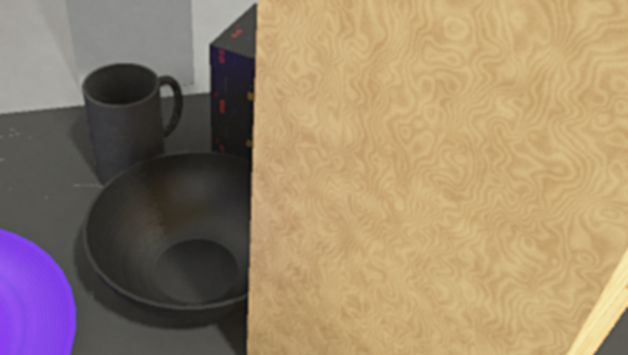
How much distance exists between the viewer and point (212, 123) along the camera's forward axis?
71.0 centimetres

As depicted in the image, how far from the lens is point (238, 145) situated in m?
0.712

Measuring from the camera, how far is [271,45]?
370 millimetres

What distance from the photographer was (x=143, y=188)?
67.2 cm

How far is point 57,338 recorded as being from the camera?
0.577 meters

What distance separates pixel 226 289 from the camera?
2.105 ft

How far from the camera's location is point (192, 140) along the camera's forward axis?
0.800 m

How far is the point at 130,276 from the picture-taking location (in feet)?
2.068

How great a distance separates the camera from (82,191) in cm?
72.6
